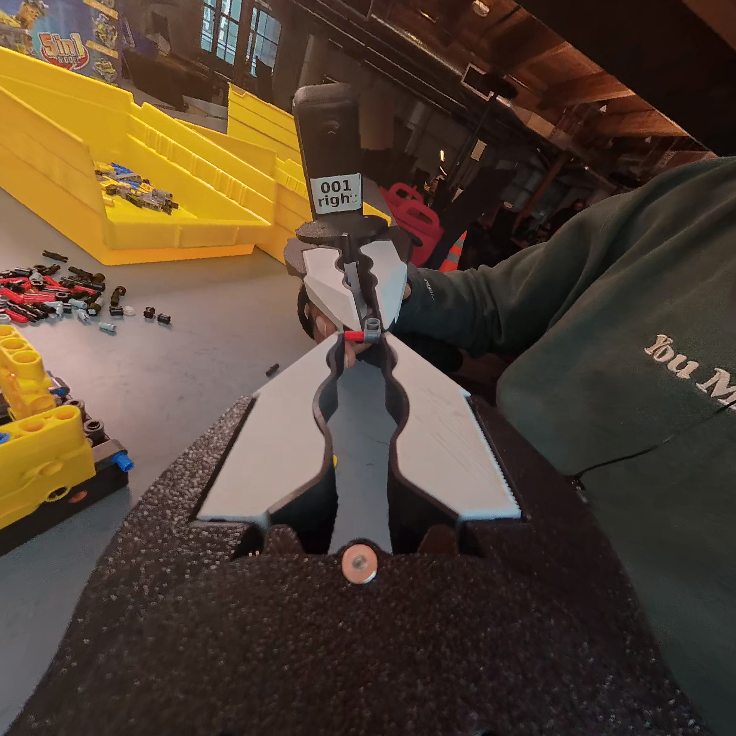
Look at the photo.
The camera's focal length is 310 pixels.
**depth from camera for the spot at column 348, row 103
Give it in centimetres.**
20.0

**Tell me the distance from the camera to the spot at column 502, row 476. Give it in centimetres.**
7.2

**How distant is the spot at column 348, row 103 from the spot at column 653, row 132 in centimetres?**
639.3

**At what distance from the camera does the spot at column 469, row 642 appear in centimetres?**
4.4

